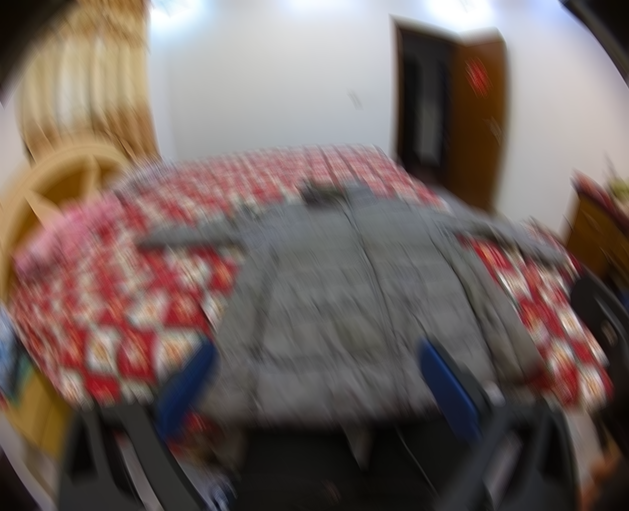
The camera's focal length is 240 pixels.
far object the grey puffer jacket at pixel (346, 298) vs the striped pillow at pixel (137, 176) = the striped pillow
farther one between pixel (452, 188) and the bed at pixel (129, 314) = pixel (452, 188)
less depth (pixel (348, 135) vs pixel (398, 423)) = pixel (398, 423)
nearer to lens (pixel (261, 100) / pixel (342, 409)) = pixel (342, 409)
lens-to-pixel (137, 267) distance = 46 centimetres
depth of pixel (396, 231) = 49 centimetres
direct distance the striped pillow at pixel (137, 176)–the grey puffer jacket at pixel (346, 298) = 158 centimetres
